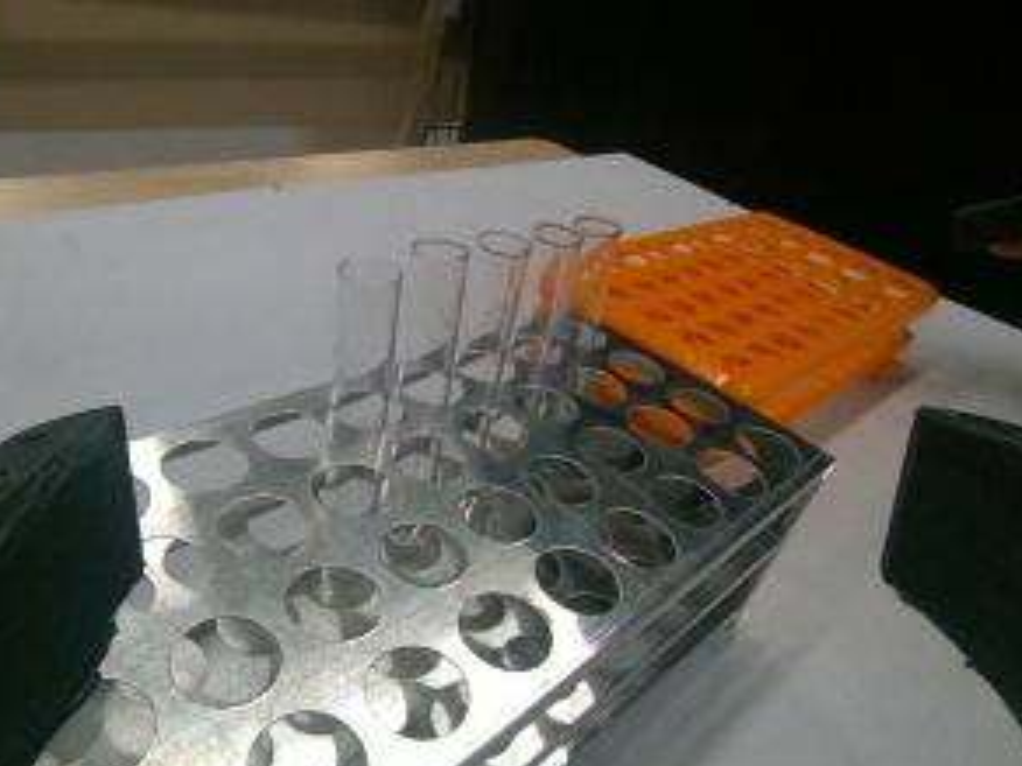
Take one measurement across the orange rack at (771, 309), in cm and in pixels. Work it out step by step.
Real span ≈ 16.1 cm
Edge pixels: (644, 238), (887, 371)
Apparent span = √((887 − 644)² + (371 − 238)²) = 277 px
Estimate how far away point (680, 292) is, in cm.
37.2
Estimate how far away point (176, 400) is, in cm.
30.6
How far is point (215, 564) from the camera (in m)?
0.15
